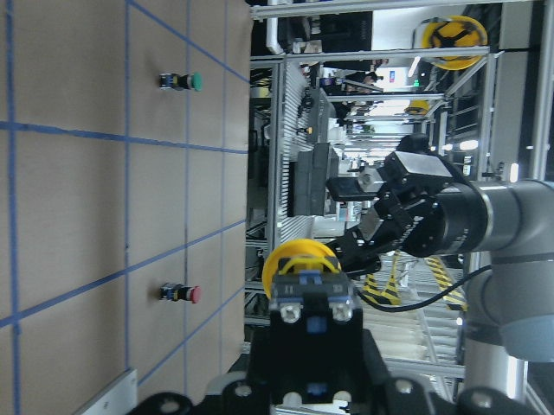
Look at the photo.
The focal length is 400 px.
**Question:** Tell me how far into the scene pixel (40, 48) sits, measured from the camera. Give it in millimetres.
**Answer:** Looks like 523 millimetres.

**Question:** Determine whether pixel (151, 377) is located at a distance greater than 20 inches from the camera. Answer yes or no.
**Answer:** Yes

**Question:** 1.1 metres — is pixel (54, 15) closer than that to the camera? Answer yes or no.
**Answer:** Yes

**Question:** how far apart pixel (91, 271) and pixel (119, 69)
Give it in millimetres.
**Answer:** Roughly 345 millimetres.

